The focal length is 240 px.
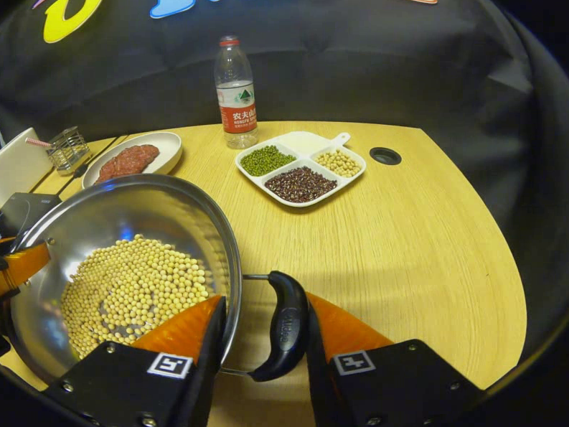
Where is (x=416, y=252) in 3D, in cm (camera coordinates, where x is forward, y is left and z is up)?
(21.4, -14.2, -4.8)

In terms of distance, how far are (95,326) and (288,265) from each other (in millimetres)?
209

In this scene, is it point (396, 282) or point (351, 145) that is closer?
point (396, 282)

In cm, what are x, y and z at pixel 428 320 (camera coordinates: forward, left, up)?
(15.9, -13.6, -11.1)

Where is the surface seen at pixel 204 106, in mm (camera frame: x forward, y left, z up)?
(432, 170, 267)

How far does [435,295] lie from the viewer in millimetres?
177

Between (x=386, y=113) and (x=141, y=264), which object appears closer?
(x=141, y=264)

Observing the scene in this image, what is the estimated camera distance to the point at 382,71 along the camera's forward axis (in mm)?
342

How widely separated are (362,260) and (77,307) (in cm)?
30.4

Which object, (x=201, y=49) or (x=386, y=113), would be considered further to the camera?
(x=386, y=113)

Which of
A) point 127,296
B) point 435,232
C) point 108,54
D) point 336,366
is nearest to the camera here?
point 336,366

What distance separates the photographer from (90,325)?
0.452 ft

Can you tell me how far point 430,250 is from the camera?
214 mm

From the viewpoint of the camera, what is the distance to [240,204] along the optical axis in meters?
0.276

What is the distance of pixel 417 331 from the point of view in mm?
153

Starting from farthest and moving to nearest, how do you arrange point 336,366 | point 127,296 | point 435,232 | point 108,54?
point 108,54 > point 435,232 > point 127,296 > point 336,366

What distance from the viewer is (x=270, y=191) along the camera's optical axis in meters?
0.273

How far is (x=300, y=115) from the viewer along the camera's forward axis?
0.438 meters

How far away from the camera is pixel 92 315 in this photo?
14.7cm

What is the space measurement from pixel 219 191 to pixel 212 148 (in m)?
0.138

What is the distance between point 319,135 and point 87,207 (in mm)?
360

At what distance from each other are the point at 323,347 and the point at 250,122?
36.2cm
